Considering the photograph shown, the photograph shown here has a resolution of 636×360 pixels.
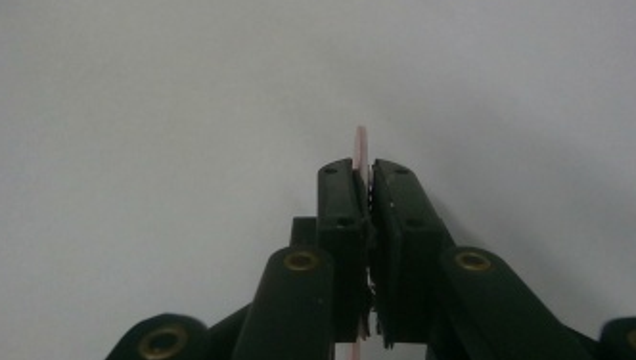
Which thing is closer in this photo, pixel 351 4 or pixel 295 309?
pixel 295 309

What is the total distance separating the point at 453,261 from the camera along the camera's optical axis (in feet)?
0.232

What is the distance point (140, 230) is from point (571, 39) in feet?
0.599

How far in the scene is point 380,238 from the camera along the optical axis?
85mm

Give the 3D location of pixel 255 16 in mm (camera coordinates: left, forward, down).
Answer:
(29, 191, -76)

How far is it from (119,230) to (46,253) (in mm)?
29

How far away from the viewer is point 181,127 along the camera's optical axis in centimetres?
17.1

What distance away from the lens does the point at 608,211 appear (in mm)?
134

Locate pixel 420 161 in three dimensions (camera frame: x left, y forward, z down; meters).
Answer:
(-0.037, 0.151, -0.007)

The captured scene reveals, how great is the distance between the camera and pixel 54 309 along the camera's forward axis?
148mm

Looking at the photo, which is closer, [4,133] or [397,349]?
[397,349]

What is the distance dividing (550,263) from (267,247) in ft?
0.304

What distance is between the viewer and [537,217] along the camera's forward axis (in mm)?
137

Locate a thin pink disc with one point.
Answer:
[359,150]

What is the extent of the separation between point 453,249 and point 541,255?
7.6cm

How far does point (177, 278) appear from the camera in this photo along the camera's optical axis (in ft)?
0.478

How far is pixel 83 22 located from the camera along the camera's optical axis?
0.673ft

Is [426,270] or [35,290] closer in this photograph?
[426,270]
